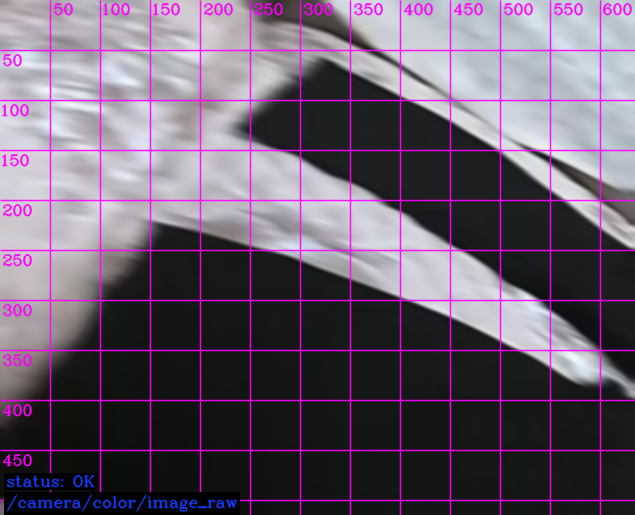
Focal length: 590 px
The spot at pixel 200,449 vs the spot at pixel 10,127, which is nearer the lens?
The spot at pixel 200,449
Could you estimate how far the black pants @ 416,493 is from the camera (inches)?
6.1 inches
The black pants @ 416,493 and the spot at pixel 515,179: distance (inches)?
11.1 inches
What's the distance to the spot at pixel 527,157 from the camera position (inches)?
20.1 inches
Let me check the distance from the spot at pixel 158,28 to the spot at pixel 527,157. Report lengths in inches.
12.8 inches
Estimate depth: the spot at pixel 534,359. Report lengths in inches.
9.1 inches
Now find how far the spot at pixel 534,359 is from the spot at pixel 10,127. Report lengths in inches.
9.2 inches
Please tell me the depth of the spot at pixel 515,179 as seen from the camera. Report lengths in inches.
15.2 inches
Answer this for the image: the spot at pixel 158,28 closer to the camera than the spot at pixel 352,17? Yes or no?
Yes
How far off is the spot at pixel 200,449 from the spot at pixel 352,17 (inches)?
18.6 inches
